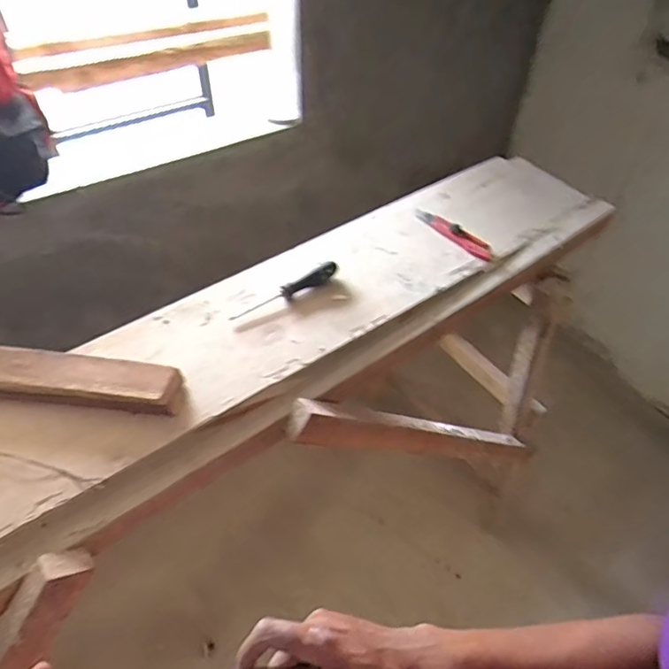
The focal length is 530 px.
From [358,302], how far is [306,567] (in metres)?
0.921

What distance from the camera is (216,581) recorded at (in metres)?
1.395

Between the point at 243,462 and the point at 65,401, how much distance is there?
0.804m

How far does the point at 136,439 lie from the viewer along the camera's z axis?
660mm

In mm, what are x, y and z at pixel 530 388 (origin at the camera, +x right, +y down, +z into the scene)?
(421, 115, 1138)

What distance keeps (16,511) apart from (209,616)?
933 mm

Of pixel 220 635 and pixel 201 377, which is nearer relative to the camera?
pixel 201 377

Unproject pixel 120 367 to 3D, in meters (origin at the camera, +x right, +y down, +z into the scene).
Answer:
(-0.280, 0.043, 0.694)

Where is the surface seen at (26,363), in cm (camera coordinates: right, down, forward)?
(-40.2, 3.8, 69.1)

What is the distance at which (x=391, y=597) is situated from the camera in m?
1.452

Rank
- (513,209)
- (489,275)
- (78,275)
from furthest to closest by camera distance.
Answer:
1. (78,275)
2. (513,209)
3. (489,275)

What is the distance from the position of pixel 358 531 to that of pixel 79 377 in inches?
39.98

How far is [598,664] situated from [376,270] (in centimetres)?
61.3

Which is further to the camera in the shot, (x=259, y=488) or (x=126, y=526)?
(x=259, y=488)

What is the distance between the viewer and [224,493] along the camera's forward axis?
1.423m

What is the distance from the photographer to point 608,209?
3.450 ft

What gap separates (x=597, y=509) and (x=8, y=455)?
1.717 meters

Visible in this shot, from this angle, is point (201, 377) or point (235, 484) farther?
point (235, 484)

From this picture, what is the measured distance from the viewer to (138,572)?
1.306m

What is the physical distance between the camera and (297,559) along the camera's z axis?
1451 millimetres

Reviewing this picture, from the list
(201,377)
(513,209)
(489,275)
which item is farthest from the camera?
(513,209)

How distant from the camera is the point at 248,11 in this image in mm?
1269

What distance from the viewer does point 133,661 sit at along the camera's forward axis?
1253 mm
